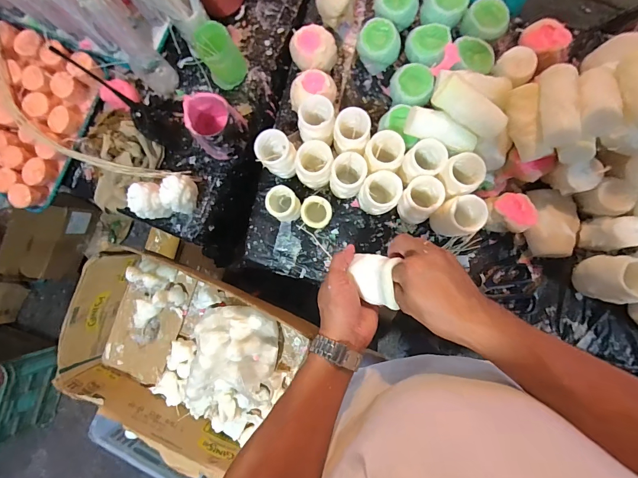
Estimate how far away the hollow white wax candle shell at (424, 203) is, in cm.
59.6
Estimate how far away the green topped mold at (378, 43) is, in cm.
64.3
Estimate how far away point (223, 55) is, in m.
0.63
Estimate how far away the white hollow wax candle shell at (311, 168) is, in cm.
61.4
